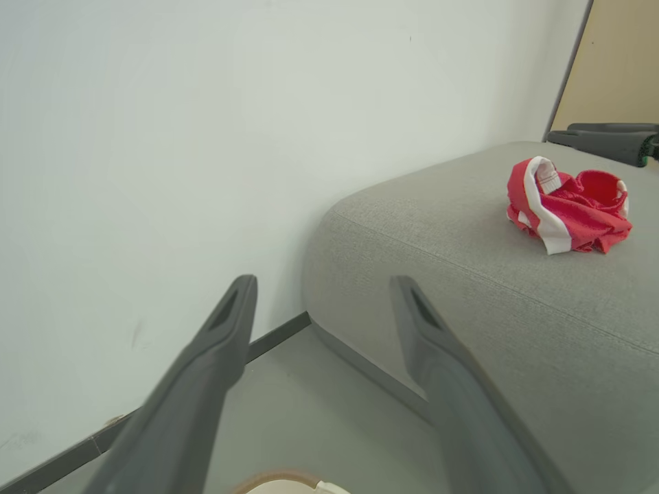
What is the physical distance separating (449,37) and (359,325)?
0.629 m

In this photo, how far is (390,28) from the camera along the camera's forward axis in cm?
56.6

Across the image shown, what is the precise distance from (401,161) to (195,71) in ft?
1.669

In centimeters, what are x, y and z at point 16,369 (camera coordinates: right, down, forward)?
(-35.6, 14.0, 37.2)

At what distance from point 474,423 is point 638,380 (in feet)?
1.296

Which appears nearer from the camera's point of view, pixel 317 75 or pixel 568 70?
pixel 317 75

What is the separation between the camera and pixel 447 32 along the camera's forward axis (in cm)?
69.0

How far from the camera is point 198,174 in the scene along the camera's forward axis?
436 millimetres

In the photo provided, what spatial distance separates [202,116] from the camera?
1.338 ft

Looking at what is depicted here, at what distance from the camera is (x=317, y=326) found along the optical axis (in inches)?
25.25

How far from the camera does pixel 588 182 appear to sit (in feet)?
1.507

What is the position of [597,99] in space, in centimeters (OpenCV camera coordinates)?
(119.8, -66.1, 144.2)

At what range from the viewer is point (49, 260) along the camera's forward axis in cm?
35.4

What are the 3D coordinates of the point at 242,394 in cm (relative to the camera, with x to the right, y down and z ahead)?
(-15.4, 26.5, 60.7)

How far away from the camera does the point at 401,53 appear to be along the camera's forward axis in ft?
2.022

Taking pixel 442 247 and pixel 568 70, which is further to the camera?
pixel 568 70

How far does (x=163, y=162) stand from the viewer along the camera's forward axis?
0.399 m

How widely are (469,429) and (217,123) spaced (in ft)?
1.447

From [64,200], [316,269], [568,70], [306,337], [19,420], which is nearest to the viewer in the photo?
[64,200]

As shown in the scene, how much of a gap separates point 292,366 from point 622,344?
519 millimetres

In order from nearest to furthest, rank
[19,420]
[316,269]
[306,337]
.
[19,420] → [316,269] → [306,337]

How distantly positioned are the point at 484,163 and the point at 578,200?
0.394 metres

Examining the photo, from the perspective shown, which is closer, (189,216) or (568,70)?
(189,216)
